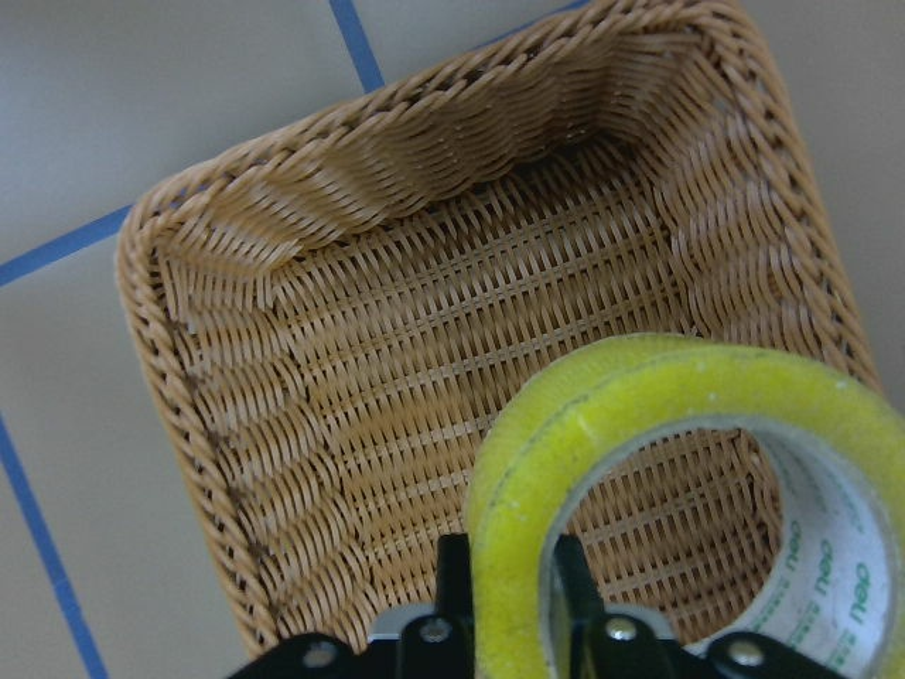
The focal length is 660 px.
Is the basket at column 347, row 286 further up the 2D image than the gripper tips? Yes
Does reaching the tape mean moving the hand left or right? Right
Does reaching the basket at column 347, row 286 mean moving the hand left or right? Left
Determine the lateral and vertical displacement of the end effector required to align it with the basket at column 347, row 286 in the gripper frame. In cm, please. Left: 6.2 centimetres, up: 6.7 centimetres
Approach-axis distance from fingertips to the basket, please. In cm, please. About 14.1 centimetres
